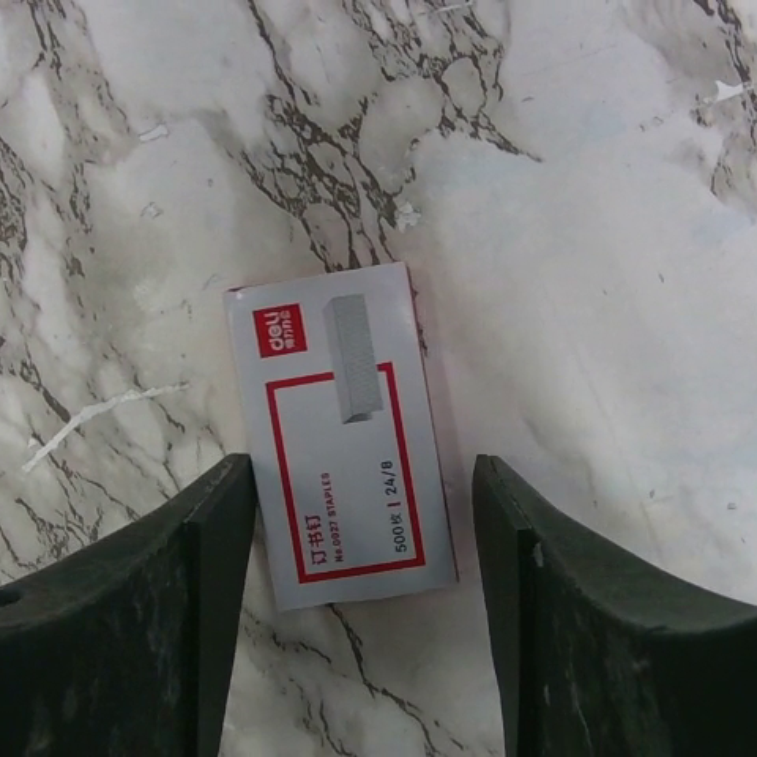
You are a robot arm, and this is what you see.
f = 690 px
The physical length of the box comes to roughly 0.068 m.
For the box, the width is 0.038 m.
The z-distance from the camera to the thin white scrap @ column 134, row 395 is 0.154 m.
